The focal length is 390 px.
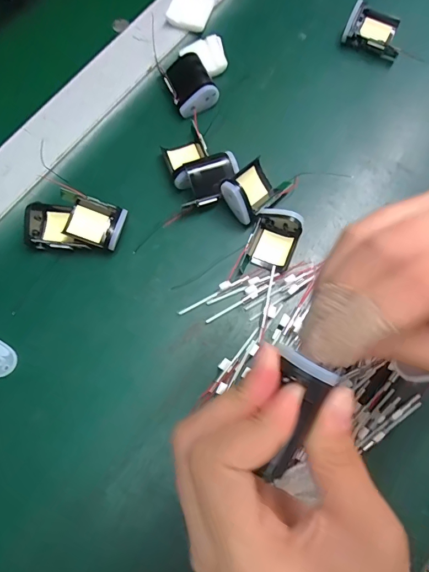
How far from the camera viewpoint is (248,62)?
1.175ft

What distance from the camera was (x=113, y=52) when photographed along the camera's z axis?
0.366 m

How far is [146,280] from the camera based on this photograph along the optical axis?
302mm

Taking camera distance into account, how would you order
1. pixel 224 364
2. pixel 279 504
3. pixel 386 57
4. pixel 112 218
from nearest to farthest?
pixel 279 504 < pixel 224 364 < pixel 112 218 < pixel 386 57

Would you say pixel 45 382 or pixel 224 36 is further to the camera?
pixel 224 36

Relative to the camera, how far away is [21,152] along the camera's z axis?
338 millimetres

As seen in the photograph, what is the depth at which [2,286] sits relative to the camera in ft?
0.997

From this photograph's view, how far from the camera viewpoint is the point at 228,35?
14.11 inches

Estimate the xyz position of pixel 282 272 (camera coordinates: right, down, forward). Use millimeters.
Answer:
(52, -10, 298)

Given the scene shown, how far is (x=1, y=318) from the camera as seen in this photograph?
298 mm

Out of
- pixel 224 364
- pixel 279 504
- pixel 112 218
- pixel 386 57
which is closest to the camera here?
pixel 279 504

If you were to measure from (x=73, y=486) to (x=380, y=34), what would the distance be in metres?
0.457

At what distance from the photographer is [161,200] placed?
12.62 inches

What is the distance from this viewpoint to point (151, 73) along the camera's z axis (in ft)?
1.157

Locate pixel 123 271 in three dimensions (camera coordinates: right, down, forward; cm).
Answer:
(-7.1, -1.1, 30.4)

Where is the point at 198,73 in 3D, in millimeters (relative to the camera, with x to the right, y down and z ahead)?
(-13, -178, 330)

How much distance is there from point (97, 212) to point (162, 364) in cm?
13.1

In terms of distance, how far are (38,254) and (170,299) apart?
0.361ft

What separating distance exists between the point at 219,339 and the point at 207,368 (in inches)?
0.90

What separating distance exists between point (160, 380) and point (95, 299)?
7.9 centimetres

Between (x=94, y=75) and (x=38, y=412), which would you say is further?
(x=94, y=75)

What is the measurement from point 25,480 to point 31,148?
0.264m

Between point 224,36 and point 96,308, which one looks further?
point 224,36
